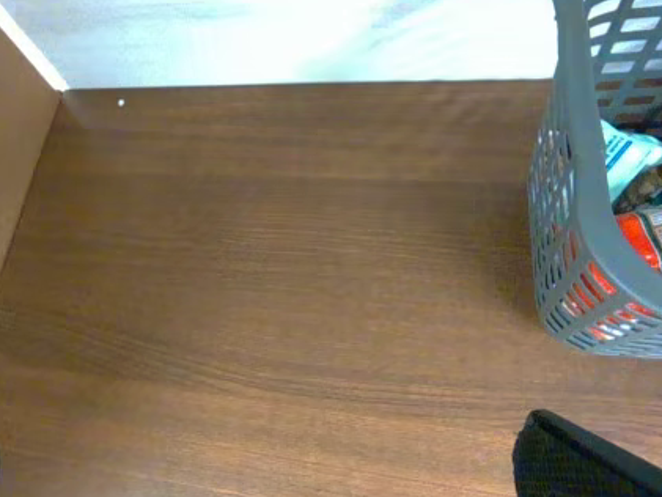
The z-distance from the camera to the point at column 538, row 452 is 0.09 m.
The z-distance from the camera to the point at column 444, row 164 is 0.64 m.
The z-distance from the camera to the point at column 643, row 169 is 0.50 m.
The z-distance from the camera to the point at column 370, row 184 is 0.64 m.
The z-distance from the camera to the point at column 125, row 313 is 0.60 m.
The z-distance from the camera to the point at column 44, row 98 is 0.73 m.
